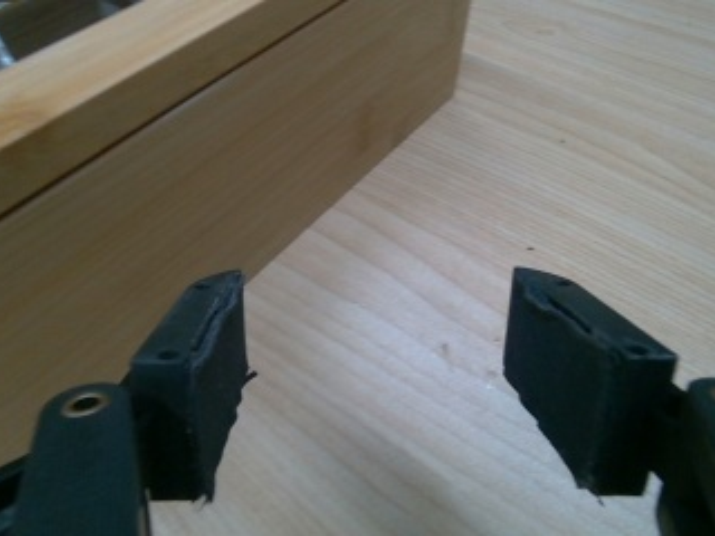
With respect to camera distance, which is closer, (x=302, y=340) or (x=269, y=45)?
(x=269, y=45)

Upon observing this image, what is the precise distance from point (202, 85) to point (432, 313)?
0.099 m

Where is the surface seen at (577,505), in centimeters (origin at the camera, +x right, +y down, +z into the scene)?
(5.7, 6.2, 12.9)

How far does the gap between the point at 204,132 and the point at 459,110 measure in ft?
0.467

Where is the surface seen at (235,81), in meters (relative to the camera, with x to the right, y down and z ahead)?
(-0.030, -0.046, 0.119)

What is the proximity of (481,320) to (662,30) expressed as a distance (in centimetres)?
21.7

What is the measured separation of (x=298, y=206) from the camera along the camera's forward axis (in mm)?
171

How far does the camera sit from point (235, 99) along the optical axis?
12.1cm

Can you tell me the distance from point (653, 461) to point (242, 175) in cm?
11.5

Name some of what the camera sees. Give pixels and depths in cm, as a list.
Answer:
- box wall [86,224]: 10.4 cm

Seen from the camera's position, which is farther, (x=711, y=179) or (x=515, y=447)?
(x=711, y=179)

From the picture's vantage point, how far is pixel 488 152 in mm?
209

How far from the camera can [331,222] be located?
18.6 cm

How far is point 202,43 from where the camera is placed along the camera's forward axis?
0.344 ft

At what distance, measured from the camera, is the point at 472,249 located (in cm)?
17.9

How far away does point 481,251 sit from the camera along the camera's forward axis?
0.178m

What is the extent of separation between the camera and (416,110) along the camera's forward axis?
0.210 metres

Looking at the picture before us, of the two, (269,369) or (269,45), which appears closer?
(269,45)
